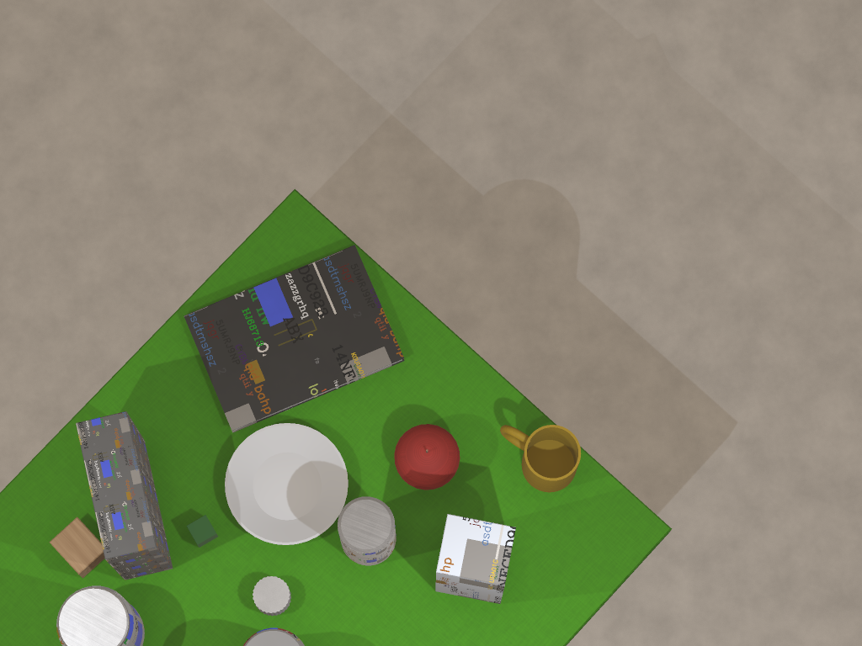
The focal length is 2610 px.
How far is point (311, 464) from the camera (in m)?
3.140
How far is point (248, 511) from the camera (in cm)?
311.9
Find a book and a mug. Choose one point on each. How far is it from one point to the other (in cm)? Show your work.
Book: at (294, 338), depth ≈ 316.1 cm
Mug: at (546, 456), depth ≈ 314.2 cm
Gap in the image plane ≈ 33.6 cm
Depth gap = 316.1 − 314.2 = 1.9 cm
Straight-line distance = √(gap in the image plane² + depth gap²) = √(33.6² + 1.9²) = 33.7 cm
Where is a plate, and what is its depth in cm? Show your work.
Pixel: (286, 484)
Edge pixels: (243, 441), (329, 526)
Span in the image = √((329 − 243)² + (526 − 441)²) = 121 px
Real span ≈ 14.6 cm
Depth = focal length × real span / span in the image = 2610 × 14.6 / 121 = 314.9 cm
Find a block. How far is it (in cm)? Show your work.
Pixel: (79, 547)
Edge pixels: (63, 529), (96, 565)
Span in the image = √((96 − 63)² + (565 − 529)²) = 49 px
Real span ≈ 5.8 cm
Depth = focal length × real span / span in the image = 2610 × 5.8 / 49 = 308.9 cm
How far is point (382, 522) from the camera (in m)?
3.006
